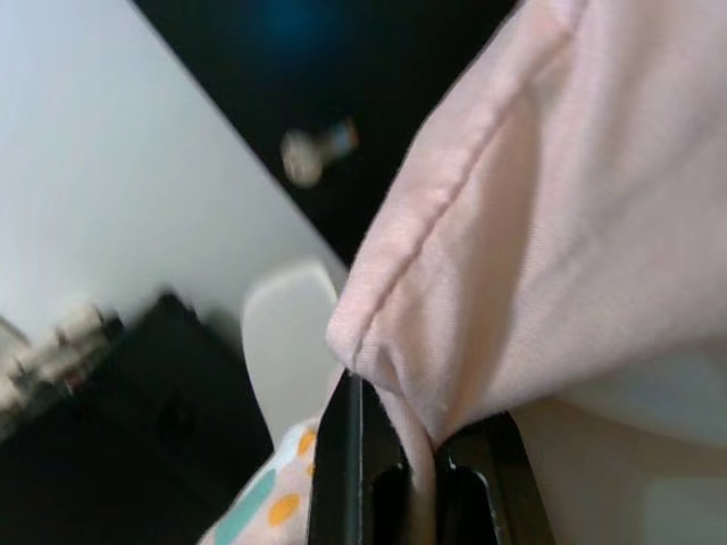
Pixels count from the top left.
### Which one's nearer, point (219, 344) or point (618, 191)?
A: point (618, 191)
B: point (219, 344)
A

### At what distance from the camera does point (581, 175) appear?
A: 139 mm
B: 66 mm
B

### Which of point (663, 474) and the pillow at (500, 217) is at the greater distance from the camera?
A: point (663, 474)
B: the pillow at (500, 217)
A

